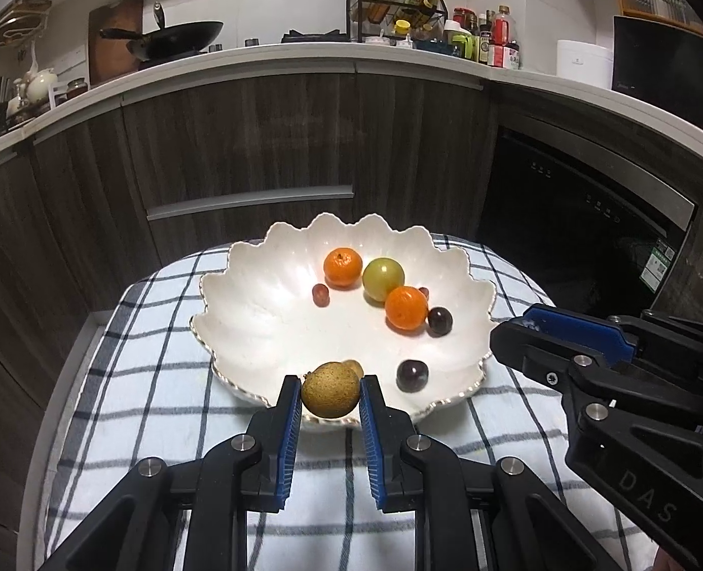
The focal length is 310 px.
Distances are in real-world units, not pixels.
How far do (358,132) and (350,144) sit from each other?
0.128ft

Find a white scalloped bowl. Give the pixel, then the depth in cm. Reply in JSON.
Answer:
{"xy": [258, 310], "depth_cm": 32.5}

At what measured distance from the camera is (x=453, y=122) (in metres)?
0.744

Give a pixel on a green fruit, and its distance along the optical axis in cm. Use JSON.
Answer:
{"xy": [383, 277], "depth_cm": 33.2}

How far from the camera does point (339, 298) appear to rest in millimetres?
359

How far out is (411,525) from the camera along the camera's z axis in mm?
172

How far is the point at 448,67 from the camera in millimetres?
624

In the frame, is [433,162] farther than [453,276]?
Yes

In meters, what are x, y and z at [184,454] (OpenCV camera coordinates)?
(-0.135, 0.137, 0.201)

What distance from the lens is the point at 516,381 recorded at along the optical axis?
27.4 cm

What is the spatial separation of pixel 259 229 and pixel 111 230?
1.536 feet

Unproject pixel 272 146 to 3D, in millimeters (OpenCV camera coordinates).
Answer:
(-191, -351, 707)

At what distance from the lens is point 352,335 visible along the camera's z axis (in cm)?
31.7

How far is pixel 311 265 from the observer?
0.383 metres

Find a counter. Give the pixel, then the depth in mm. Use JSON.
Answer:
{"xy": [283, 57], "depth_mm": 556}

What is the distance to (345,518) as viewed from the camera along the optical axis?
177mm

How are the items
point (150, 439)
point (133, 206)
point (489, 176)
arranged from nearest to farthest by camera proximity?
point (150, 439) < point (133, 206) < point (489, 176)

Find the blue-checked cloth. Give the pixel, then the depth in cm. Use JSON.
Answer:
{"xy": [156, 366], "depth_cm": 26.7}

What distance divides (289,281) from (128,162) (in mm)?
656

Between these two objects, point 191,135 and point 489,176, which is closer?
point 191,135

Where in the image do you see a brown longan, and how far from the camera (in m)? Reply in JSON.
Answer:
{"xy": [330, 389], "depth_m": 0.108}

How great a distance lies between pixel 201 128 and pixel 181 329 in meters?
0.571
